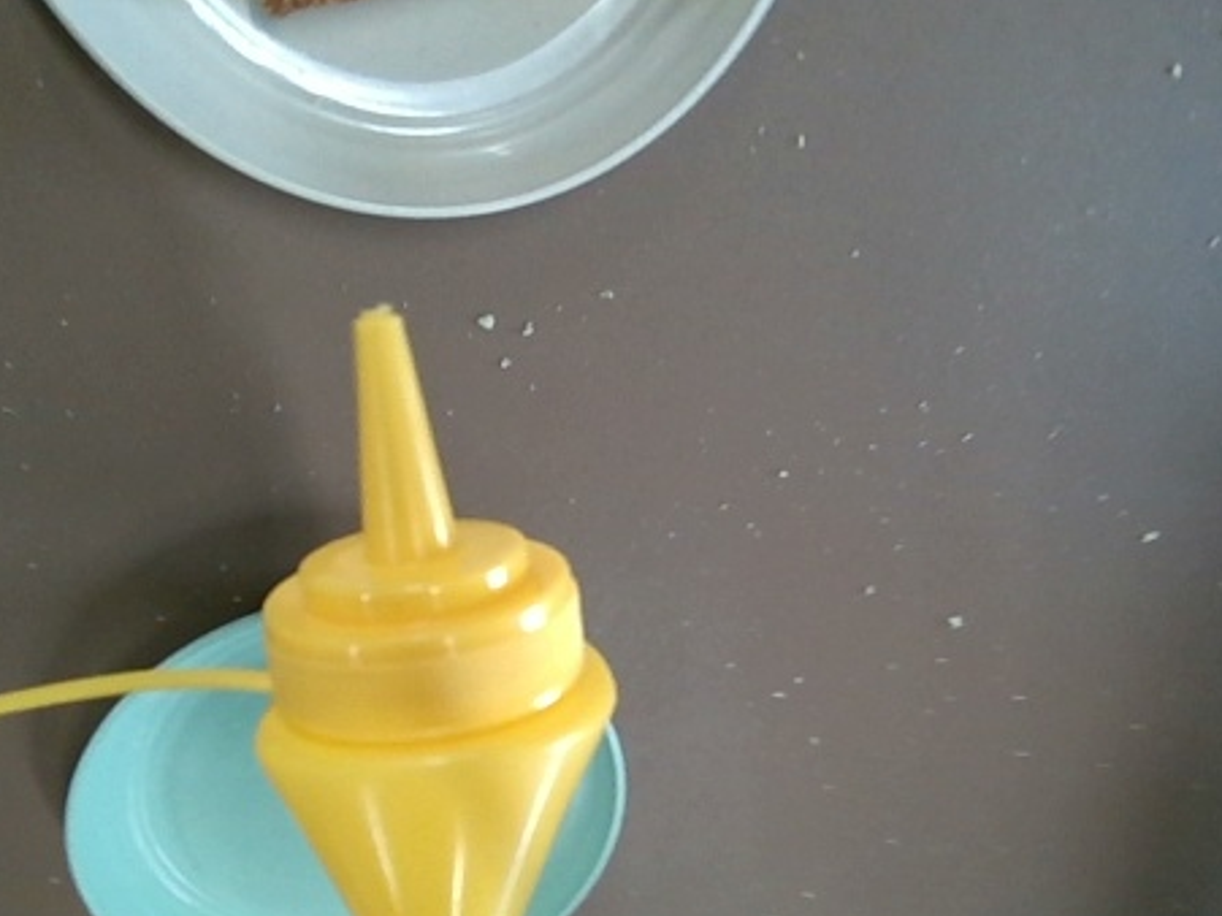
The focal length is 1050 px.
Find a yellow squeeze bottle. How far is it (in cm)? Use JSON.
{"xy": [445, 697], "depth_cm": 12.9}
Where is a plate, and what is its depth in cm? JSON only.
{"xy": [470, 90], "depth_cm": 27.6}
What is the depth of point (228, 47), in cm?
25.8
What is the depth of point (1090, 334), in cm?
37.0
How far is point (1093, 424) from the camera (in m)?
0.39
